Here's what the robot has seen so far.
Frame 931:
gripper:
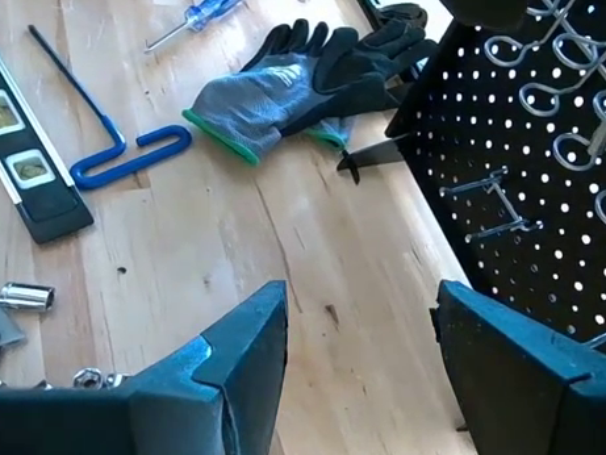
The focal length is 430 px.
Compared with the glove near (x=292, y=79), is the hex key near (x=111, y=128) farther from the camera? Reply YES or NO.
NO
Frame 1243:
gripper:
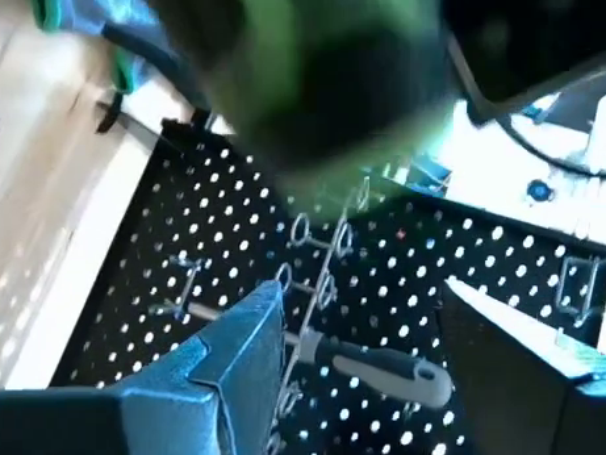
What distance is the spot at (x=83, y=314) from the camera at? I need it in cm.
~37.7cm
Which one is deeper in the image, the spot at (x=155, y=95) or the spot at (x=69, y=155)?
The spot at (x=155, y=95)
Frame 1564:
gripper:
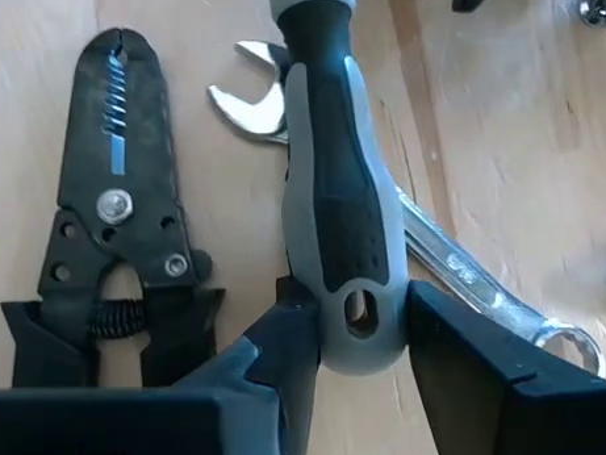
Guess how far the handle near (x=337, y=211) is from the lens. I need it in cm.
~9.6cm
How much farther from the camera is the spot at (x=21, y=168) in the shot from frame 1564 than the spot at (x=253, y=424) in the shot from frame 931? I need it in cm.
4.3cm
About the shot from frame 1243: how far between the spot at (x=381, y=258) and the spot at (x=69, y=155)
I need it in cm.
~26.1cm
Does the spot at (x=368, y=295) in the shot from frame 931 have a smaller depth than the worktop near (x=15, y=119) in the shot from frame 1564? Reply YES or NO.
NO
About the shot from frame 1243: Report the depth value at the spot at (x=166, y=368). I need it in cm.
~6.4cm
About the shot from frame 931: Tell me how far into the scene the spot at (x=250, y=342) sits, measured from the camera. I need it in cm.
~7.2cm
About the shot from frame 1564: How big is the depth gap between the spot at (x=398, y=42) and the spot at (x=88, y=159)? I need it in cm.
~2.2cm
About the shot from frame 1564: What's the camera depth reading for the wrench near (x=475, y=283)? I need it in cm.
~12.2cm
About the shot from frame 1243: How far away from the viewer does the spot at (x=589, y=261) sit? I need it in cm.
~32.9cm
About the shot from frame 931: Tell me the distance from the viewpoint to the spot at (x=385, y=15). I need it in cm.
~54.2cm
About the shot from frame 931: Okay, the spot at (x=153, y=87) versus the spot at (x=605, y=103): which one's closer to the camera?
The spot at (x=605, y=103)
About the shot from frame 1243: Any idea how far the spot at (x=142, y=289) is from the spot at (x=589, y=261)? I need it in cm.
~37.3cm
